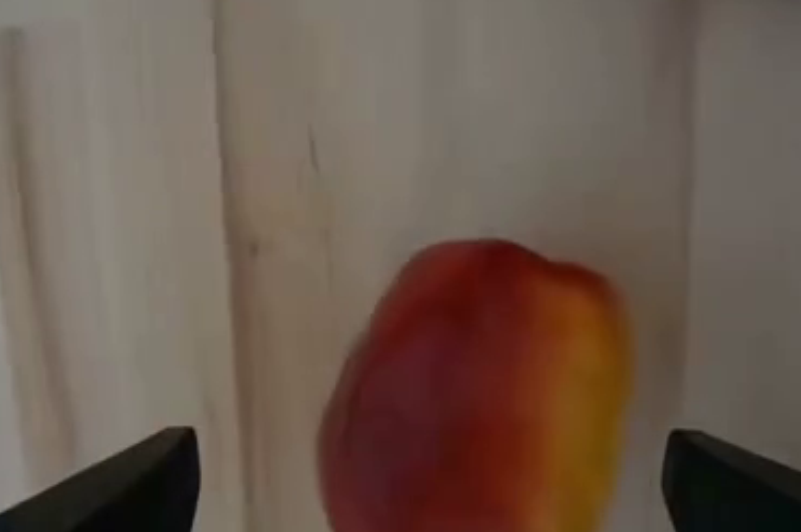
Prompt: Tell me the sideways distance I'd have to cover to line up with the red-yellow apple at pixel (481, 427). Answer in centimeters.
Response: Right 1.3 cm.

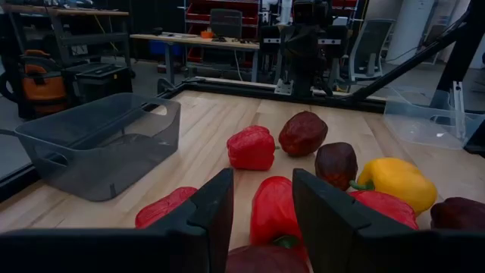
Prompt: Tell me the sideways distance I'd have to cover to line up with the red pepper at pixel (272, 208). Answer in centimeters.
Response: Right 1.6 cm.

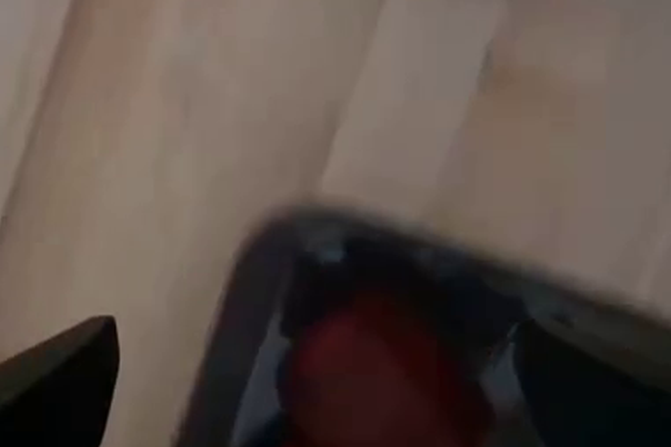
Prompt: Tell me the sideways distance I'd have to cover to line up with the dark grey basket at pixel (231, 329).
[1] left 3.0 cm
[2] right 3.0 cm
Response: [1] left 3.0 cm

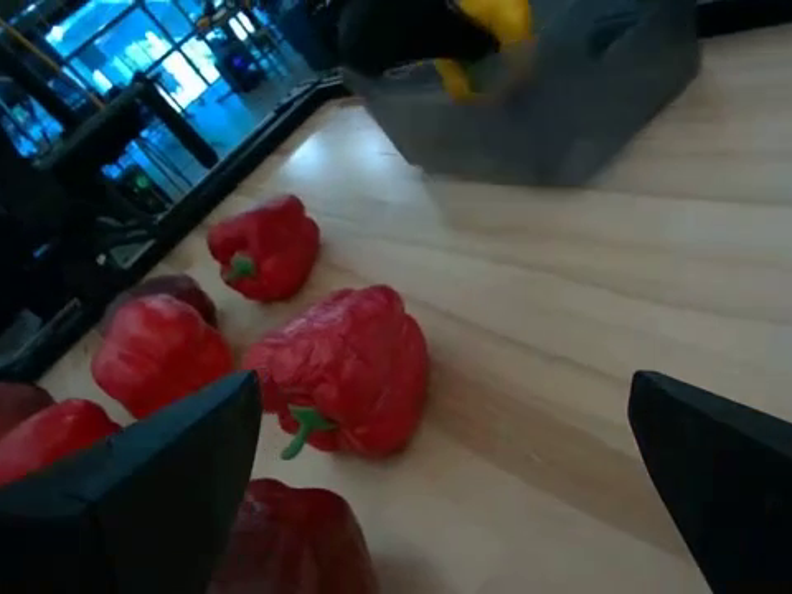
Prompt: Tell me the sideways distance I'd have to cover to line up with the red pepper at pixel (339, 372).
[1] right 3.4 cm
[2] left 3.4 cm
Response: [2] left 3.4 cm

